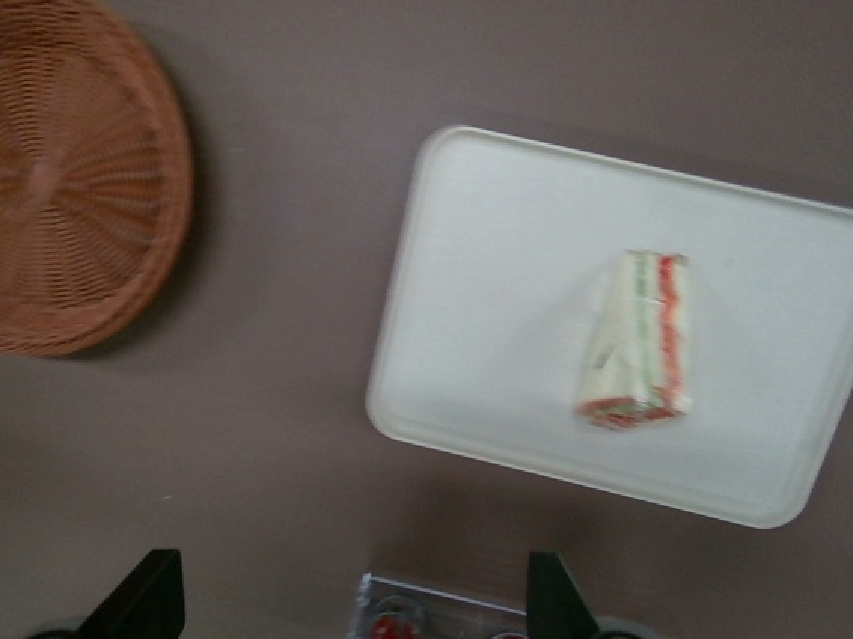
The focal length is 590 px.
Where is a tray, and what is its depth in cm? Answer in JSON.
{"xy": [490, 302], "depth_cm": 48.7}
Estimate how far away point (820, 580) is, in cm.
49.9
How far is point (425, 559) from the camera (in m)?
0.541
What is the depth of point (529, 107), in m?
0.458
